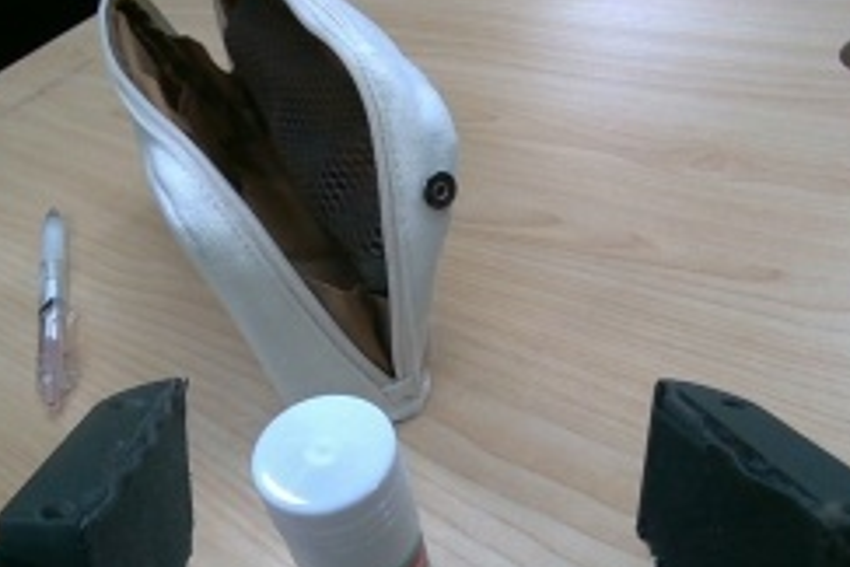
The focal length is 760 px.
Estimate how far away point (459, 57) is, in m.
0.421
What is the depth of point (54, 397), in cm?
29.6
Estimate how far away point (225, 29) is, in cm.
33.7
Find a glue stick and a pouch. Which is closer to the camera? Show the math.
Glue stick: at (327, 460), depth ≈ 12.6 cm
Pouch: at (299, 141), depth ≈ 26.5 cm
Comparison: 12.6 < 26.5
Closer: glue stick
